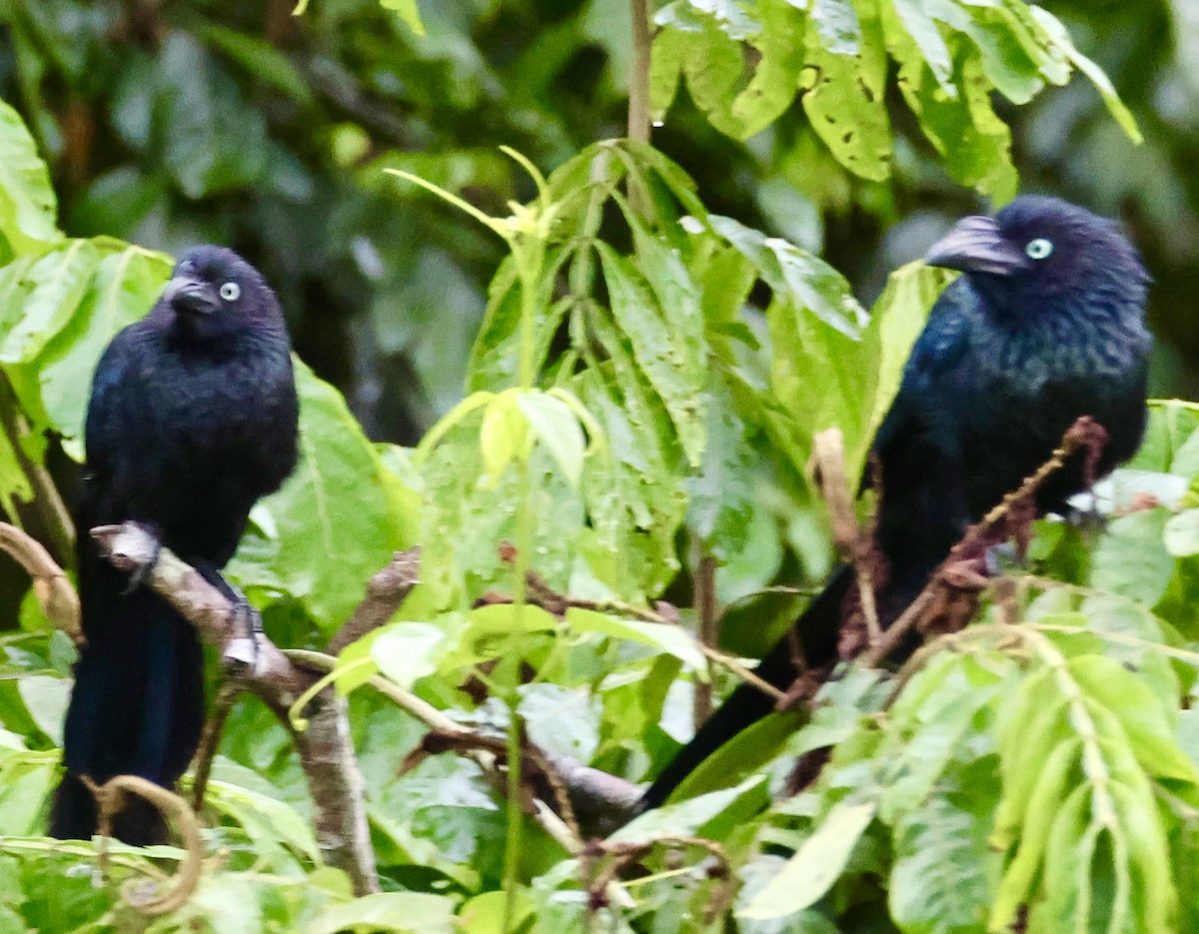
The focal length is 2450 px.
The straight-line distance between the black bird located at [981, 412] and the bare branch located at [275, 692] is 0.4m.
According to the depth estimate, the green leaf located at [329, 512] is 1.3m from the camera.
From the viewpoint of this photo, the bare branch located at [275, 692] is 1.1m away.
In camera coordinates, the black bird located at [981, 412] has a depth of 1.3m.
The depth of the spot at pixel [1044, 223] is 1.4m.
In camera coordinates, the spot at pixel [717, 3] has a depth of 1.2m.
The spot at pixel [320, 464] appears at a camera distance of 1.3m.
